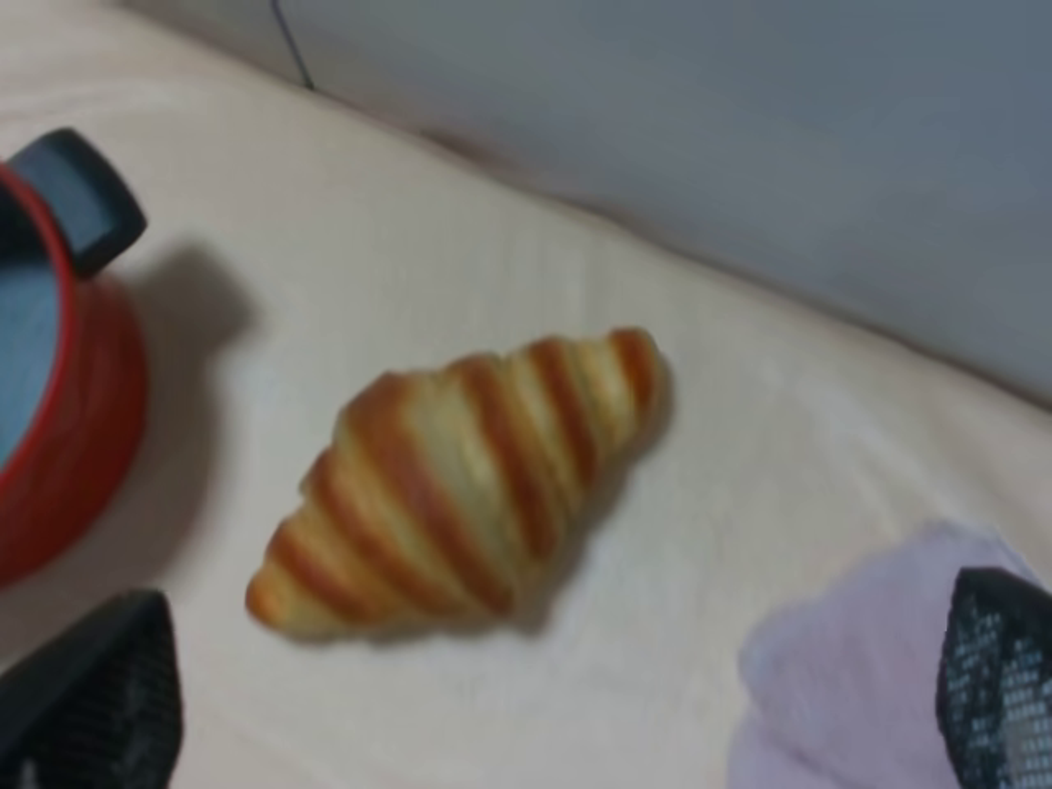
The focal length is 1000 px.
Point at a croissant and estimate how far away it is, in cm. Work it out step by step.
Location: (469, 487)
Opposite edges: (347, 404), (561, 552)
Apparent size = √((561 − 347)² + (552 − 404)²) = 260 px
Physical size ≈ 8.3 cm
Distance from the camera = focal length × physical size / apparent size = 1000 × 8.3 / 260 = 31.9 cm
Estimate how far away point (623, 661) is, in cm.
32.4
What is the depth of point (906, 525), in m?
0.33
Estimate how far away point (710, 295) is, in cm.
36.0
